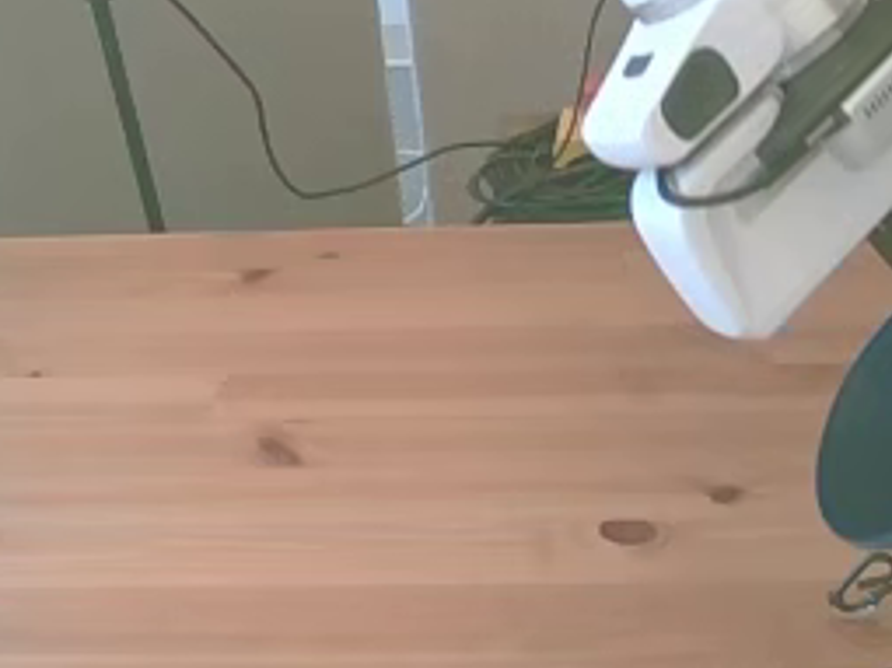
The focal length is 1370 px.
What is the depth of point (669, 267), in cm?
52.7
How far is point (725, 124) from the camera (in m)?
0.49
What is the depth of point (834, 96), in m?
0.53
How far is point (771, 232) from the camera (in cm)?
52.1
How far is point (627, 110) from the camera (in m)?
0.51
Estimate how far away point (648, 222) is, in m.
0.52
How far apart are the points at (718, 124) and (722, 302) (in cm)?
6.7
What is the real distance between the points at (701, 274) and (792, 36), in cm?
9.2
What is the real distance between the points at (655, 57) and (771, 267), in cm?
9.0
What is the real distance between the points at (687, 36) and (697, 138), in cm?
3.7
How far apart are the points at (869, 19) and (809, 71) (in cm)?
3.1
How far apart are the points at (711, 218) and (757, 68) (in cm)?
5.7
